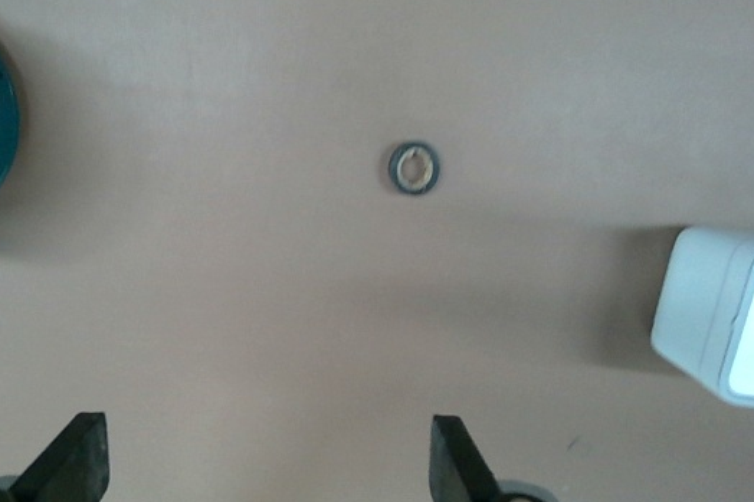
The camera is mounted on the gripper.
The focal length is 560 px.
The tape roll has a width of 2 in.
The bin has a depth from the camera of 20 in.
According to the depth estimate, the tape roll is 23 in from the camera.
